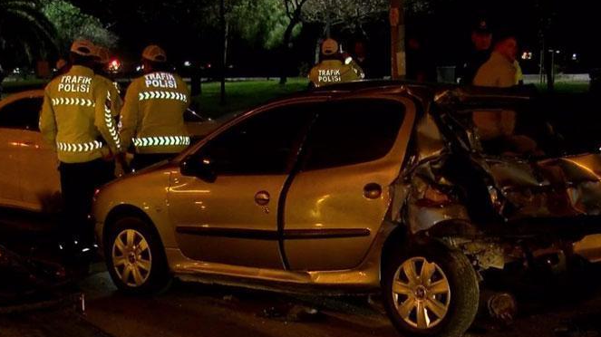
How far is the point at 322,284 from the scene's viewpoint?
6096mm

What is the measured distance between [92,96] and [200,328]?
8.42 feet

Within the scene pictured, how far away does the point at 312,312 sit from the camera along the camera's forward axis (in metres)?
6.62

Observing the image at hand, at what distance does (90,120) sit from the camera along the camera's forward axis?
8.06 meters

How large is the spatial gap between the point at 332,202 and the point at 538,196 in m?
1.29

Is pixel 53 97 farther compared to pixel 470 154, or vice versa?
pixel 53 97

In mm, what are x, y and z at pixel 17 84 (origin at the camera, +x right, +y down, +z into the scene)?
(-14613, -4332, 49222)

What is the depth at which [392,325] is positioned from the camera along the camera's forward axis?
20.6ft

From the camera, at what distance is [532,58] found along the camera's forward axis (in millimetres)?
45085

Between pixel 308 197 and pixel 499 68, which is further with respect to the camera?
pixel 499 68

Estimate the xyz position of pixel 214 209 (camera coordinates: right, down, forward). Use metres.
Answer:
(-0.59, 0.28, 6.58)

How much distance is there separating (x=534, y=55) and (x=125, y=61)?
61.7 feet

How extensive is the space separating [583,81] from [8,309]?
1659 inches

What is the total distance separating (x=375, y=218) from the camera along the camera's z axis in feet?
19.0

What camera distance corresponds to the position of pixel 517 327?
6.14 m

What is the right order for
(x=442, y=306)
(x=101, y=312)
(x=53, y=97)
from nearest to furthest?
(x=442, y=306), (x=101, y=312), (x=53, y=97)

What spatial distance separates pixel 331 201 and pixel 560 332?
65.5 inches

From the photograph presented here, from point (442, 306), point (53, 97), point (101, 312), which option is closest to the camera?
point (442, 306)

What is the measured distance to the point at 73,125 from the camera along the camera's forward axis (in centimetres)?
802

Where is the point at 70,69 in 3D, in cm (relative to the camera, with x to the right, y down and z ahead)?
(-194, -84, 803)

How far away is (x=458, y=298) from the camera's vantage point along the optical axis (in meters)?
5.56

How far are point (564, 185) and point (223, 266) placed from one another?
7.73 ft
